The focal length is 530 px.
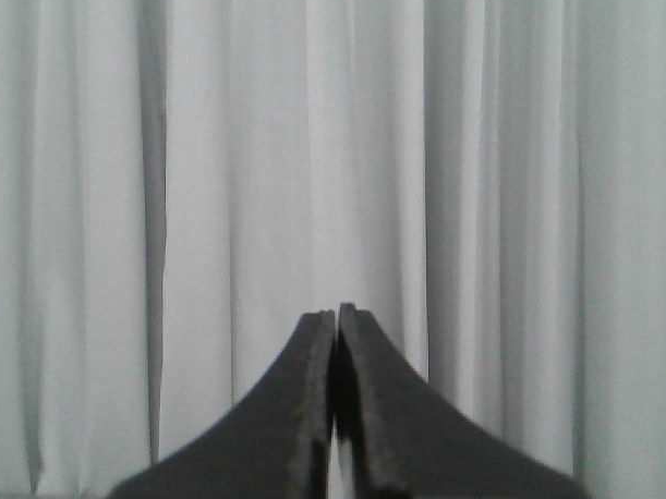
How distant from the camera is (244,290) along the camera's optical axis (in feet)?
2.241

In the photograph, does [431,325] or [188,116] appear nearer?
[188,116]

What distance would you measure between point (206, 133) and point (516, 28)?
1.422 feet

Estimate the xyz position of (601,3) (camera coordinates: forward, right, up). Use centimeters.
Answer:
(69.2, 35.3, 32.3)

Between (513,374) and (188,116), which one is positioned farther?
(513,374)

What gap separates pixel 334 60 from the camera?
673 millimetres

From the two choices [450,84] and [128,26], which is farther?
[450,84]

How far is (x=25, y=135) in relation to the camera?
2.207 feet

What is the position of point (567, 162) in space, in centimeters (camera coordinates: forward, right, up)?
(67.9, 29.8, 11.1)

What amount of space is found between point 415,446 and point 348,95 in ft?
2.139

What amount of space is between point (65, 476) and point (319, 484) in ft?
2.263

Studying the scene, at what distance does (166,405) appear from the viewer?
2.087 ft

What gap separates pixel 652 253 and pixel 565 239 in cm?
10.8

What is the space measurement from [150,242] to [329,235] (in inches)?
8.71

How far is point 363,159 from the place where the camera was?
2.276ft

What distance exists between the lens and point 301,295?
67.0cm

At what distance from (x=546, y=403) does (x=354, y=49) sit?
0.510 meters

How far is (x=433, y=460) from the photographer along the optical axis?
6.4 centimetres

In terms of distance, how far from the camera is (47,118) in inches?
26.48

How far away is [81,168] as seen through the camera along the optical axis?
0.668m

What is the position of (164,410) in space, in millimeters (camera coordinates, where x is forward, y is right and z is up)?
(636, -196, -186)
